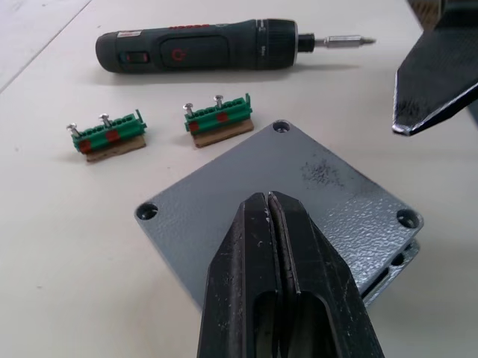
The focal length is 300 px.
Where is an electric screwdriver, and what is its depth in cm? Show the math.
Position in the image: (267, 44)
Edges: (95, 49), (374, 40)
Size in pixels = √((374 − 95)² + (49 − 40)²) = 279 px
Actual size ≈ 23.9 cm
Depth = focal length × actual size ÷ size in pixels = 300 × 23.9 ÷ 279 = 25.7 cm
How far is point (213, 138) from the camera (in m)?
0.207
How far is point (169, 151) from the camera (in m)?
0.206
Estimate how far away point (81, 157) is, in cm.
20.6
